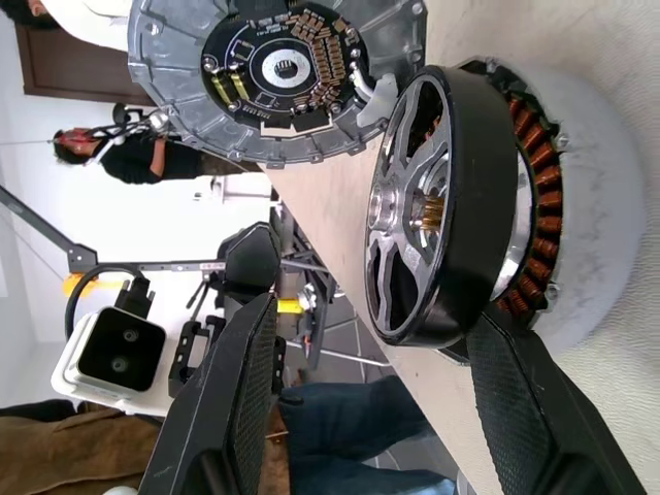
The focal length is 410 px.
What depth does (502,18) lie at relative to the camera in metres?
0.141

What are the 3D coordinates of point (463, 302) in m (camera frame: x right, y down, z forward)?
(0.029, 0.012, 0.085)

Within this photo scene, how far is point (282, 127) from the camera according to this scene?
0.155 meters

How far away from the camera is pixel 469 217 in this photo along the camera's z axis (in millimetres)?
80

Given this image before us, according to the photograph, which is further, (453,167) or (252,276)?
(252,276)

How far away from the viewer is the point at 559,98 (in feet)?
0.316

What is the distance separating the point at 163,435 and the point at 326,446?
90.1 cm

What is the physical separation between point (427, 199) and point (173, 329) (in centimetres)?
18.5

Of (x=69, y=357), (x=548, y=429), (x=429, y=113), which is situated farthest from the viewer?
(x=69, y=357)

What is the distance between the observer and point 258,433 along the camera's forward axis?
74mm

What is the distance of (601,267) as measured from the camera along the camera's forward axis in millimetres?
95

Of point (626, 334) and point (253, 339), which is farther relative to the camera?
point (626, 334)

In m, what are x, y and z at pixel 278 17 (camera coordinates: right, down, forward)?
(-0.013, -0.066, 0.116)

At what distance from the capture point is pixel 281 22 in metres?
0.118

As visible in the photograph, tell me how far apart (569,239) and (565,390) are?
1.39 inches

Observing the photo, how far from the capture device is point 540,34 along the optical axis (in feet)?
0.414

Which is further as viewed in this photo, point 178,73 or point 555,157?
point 178,73

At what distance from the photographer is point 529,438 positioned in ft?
0.223

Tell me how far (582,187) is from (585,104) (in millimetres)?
25

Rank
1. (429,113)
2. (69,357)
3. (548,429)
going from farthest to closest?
(69,357), (429,113), (548,429)

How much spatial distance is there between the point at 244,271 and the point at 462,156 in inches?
6.52

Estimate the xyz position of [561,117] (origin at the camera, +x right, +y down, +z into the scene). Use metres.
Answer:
(0.054, -0.030, 0.093)

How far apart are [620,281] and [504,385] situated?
48mm
